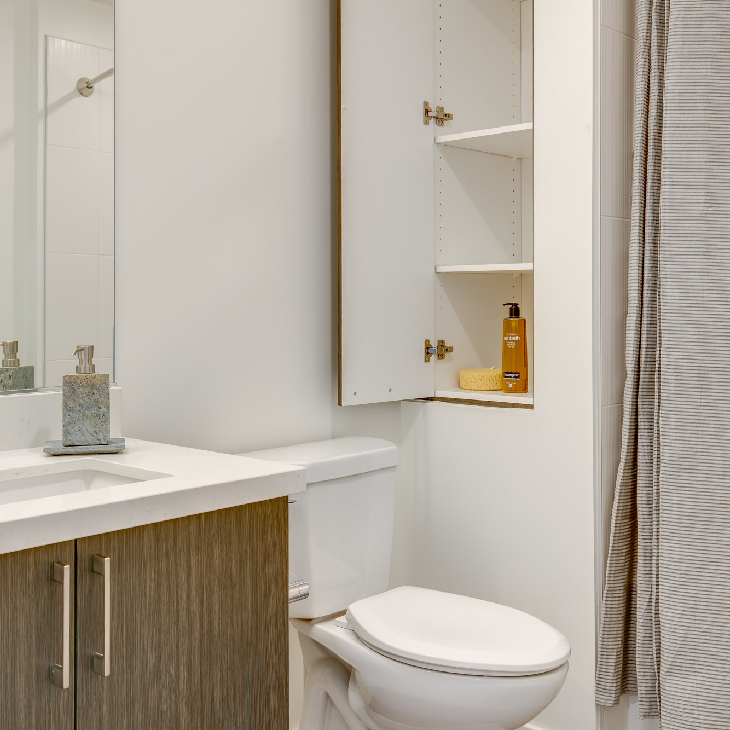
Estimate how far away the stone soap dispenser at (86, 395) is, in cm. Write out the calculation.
Opposite edges: (85, 345), (86, 445)
Actual size: about 16.2 cm
Apparent size = sqrt((86 - 85)^2 + (445 - 345)^2) = 100 px
Focal length: about 780 px
Depth = focal length * actual size / apparent size = 780 * 16.2 / 100 = 126.4 cm
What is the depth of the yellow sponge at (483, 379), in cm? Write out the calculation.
Opposite edges: (459, 378), (502, 378)
Actual size: about 11.3 cm
Apparent size = 502 - 459 = 43 px
Depth = focal length * actual size / apparent size = 780 * 11.3 / 43 = 205.0 cm
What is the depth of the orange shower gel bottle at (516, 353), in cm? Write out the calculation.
Opposite edges: (513, 302), (515, 393)
Actual size: about 22.6 cm
Apparent size = sqrt((515 - 513)^2 + (393 - 302)^2) = 91 px
Depth = focal length * actual size / apparent size = 780 * 22.6 / 91 = 193.7 cm
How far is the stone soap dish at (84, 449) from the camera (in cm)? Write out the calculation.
Opposite edges: (43, 448), (125, 445)
Actual size: about 13.2 cm
Apparent size = sqrt((125 - 43)^2 + (448 - 445)^2) = 82 px
Depth = focal length * actual size / apparent size = 780 * 13.2 / 82 = 125.6 cm
